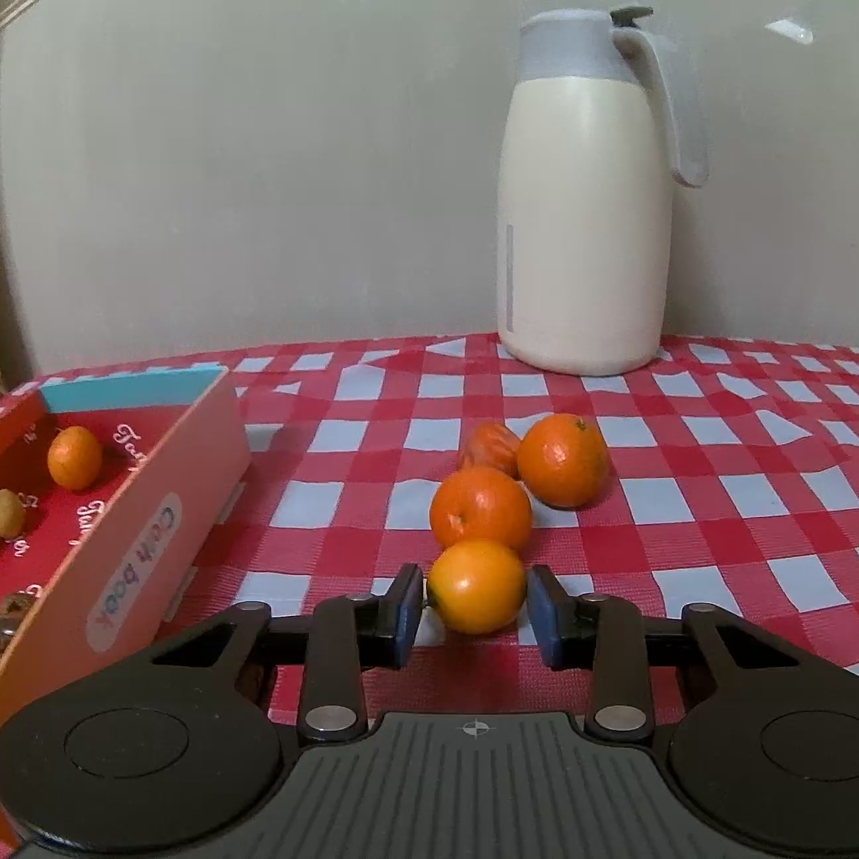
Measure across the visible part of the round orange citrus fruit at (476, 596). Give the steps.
Actual span ≈ 3.0 cm
Edges: (476, 540), (476, 634)
Apparent span = 634 - 540 = 94 px
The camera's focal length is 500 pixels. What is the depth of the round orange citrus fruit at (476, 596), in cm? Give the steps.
Distance = focal length · actual span / apparent span = 500 · 3.0 / 94 = 16.0 cm
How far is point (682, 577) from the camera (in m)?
0.181
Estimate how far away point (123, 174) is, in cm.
35.0
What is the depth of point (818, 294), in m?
0.421
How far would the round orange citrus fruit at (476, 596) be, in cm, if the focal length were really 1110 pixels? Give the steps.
Distance = focal length · actual span / apparent span = 1110 · 3.0 / 94 = 35.4 cm
